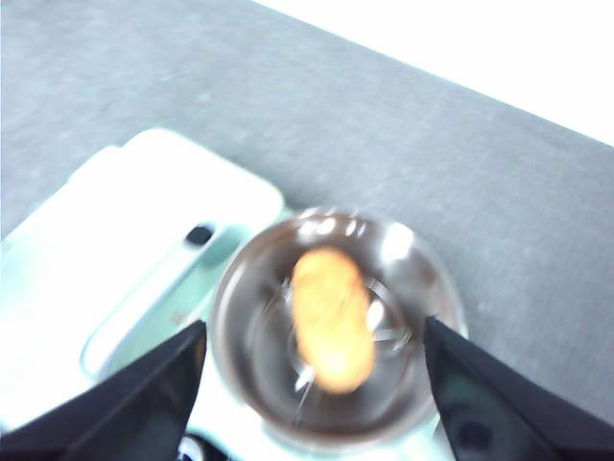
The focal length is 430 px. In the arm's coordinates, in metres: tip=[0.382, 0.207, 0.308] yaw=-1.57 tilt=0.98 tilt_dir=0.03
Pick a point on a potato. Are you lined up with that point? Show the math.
Potato: pixel (329, 293)
Going straight down, the gripper lands at: (322, 428)
Offset right in the picture ~ 0.005 m
Offset up in the picture ~ 0.079 m
Picture right, in the arm's axes = (cos(yaw), sin(yaw)) = (cos(-1.57), sin(-1.57)) = (0.001, -1.000)
Picture up, in the arm's axes = (-sin(yaw), cos(yaw)) = (1.000, 0.001)
Move = offset right * picture right + offset up * picture up = 0.005 * (0.001, -1.000) + 0.079 * (1.000, 0.001) = (0.079, -0.005) m
Target = tip + move = (0.382, 0.207) + (0.079, -0.005) = (0.461, 0.202) m
Distance to move = sqrt(0.079**2 + (-0.005)**2) = 0.079 m
Lined up (within 0.02 m)? 0.079 >= 0.02, so no
